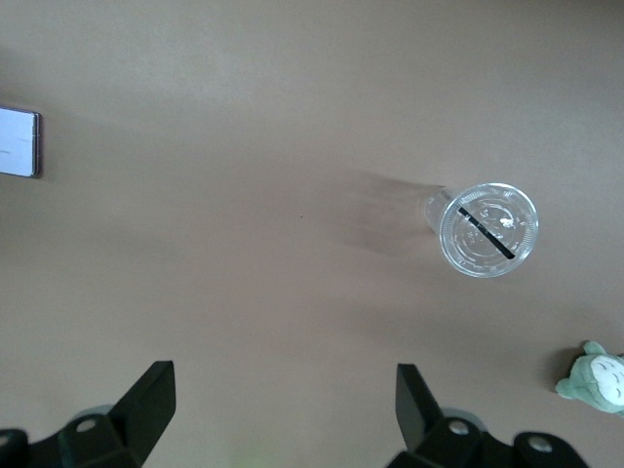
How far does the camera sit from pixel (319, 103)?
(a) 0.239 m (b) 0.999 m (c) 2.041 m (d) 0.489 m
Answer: (d) 0.489 m
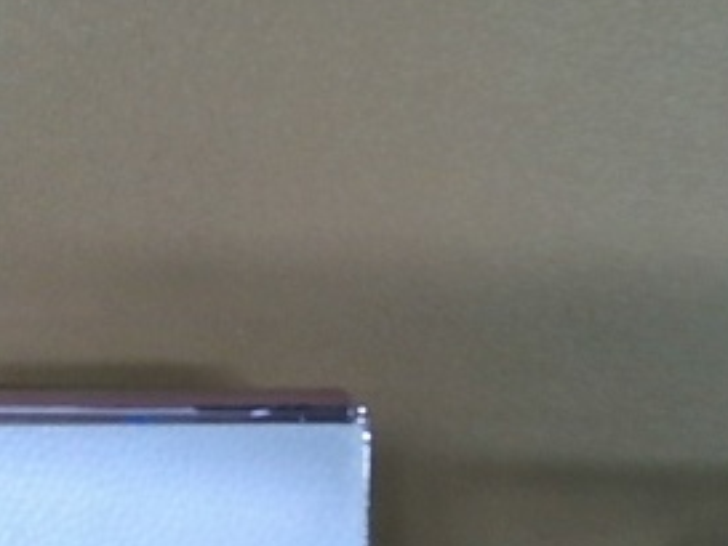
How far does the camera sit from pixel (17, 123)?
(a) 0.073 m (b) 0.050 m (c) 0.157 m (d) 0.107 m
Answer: (c) 0.157 m
